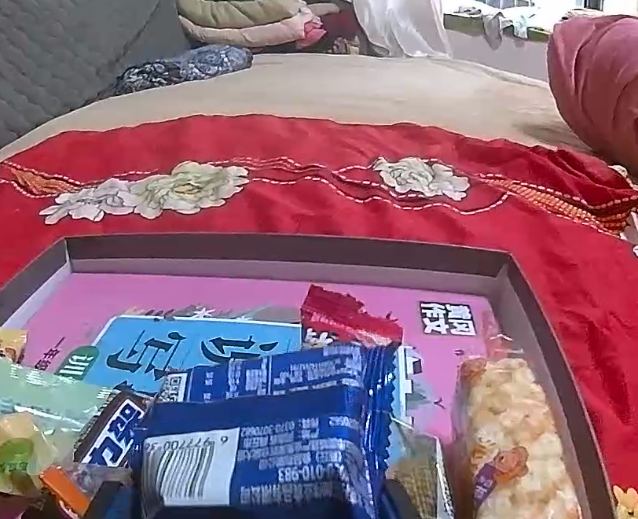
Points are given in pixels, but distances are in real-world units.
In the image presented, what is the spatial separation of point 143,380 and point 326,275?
0.13 metres

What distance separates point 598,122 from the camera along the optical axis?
0.64 m

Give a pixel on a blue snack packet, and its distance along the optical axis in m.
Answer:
(260, 475), 0.088 m

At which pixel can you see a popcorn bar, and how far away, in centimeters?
(515, 458), 12.1 centimeters

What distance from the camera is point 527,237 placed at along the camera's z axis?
0.37 m

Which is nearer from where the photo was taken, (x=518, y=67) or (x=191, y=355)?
(x=191, y=355)

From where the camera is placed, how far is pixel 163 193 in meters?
0.43

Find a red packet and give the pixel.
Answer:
(342, 318)

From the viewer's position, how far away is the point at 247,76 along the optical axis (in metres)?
1.18

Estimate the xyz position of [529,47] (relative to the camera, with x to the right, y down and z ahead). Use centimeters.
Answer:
(125.0, -129.6, 246.5)

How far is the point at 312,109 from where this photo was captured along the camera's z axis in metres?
0.77

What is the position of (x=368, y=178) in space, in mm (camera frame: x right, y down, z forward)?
(48, -77, 454)

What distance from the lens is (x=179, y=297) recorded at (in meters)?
0.29

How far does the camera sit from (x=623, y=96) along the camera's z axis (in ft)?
1.85

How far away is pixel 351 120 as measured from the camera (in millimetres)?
700

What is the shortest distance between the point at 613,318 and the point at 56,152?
658 mm

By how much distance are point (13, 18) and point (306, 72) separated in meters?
0.73

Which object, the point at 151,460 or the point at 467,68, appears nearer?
the point at 151,460

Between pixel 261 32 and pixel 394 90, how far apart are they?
3.079ft

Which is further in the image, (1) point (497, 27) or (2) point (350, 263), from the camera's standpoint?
(1) point (497, 27)
